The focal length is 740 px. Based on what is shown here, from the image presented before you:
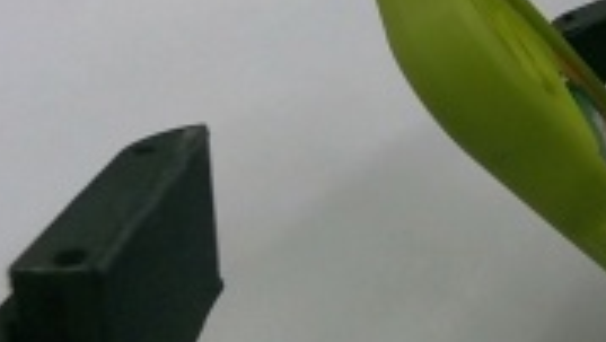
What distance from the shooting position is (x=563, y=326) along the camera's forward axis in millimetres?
260

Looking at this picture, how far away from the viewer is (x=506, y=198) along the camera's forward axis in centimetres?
31.2

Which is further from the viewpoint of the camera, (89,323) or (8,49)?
(8,49)

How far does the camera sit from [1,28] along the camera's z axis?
0.365 metres

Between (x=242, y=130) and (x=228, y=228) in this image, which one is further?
(x=242, y=130)

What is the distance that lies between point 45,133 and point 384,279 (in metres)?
0.150

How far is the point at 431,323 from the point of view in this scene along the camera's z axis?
0.257m

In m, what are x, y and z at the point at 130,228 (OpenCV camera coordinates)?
(-0.016, 0.005, 0.074)

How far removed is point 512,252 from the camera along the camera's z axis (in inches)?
11.32

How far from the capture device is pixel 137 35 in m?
0.374

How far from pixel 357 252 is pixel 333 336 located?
0.040 meters

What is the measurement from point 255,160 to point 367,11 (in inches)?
5.79

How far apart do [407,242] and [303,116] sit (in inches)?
3.33

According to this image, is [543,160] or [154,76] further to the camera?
[154,76]

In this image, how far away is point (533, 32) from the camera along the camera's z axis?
165mm

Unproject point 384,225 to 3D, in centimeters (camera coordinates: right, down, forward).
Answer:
(3.3, 2.1, 29.1)

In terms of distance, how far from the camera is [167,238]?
8.2 cm

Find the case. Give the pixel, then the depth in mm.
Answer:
(512,99), 106 mm
